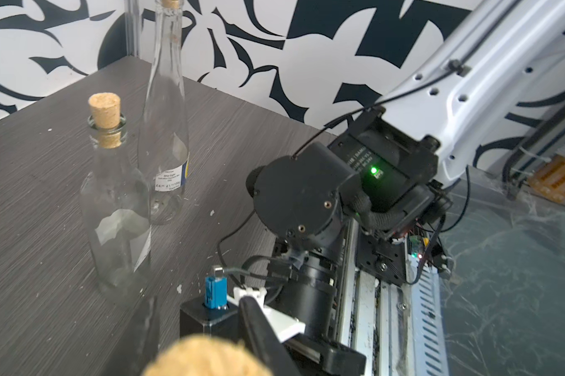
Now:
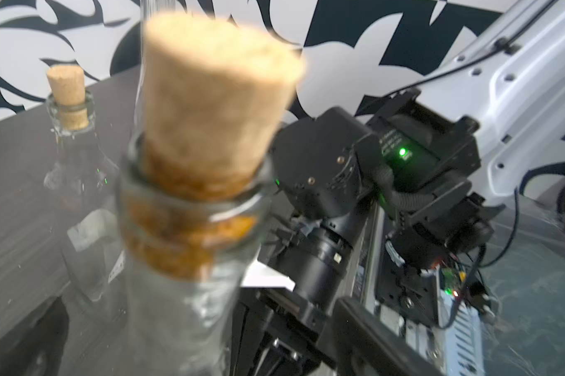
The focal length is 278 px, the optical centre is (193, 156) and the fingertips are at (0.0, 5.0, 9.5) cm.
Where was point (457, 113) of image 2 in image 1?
[420, 132]
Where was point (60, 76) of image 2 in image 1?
[102, 105]
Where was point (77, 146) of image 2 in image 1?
[110, 161]
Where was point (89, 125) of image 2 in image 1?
[121, 144]
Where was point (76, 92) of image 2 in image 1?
[115, 117]
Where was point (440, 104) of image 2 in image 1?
[404, 123]
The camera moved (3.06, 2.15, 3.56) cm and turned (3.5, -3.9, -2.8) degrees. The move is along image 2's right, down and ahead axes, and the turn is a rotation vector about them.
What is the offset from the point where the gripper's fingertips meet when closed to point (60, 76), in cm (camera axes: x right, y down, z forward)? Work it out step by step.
Match in image 1: (102, 105)
Lens distortion: small
Corrected for the turn = (102, 105) rotated by (-3.5, 3.9, 2.8) degrees = (125, 119)
Shift in x = 125 - 60 = 65 px
Pixels from centre = 125 - 193 = -68 px
Depth = (focal length * move right - pixels from centre * move ahead) / shift = (278 * 3.06 - (-68) * 3.56) / 65 = (850.68 - (-242.08)) / 65 = 1092.76 / 65 = 16.8 cm
Right of the camera ~ -8.1 cm
Down from the camera ~ -4.5 cm
From the fingertips = (right, down, depth) - fingertips = (-8.1, -4.5, 16.8) - (0.0, 5.0, 9.5) = (-8.1, -9.5, 7.3) cm
Between the fingers? no
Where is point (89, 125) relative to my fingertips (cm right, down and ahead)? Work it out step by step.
Match in image 1: (121, 144)
Lens distortion: small
Corrected for the turn = (121, 144) rotated by (-3.5, 3.9, 2.8) degrees = (141, 158)
Shift in x = 141 - 89 = 52 px
Pixels from centre = 141 - 193 = -52 px
Depth = (focal length * move right - pixels from centre * move ahead) / shift = (278 * 3.06 - (-52) * 3.56) / 52 = (850.68 - (-185.12)) / 52 = 1035.8 / 52 = 19.9 cm
Right of the camera = (x - centre x) * depth / focal length = (89 - 193) * 19.9 / 278 = -7.4 cm
Down from the camera = (y - centre y) * depth / focal length = (125 - 156) * 19.9 / 278 = -2.2 cm
From the fingertips = (right, down, depth) - fingertips = (-7.4, -2.2, 19.9) - (0.0, 5.0, 9.5) = (-7.4, -7.2, 10.4) cm
Between the fingers? no
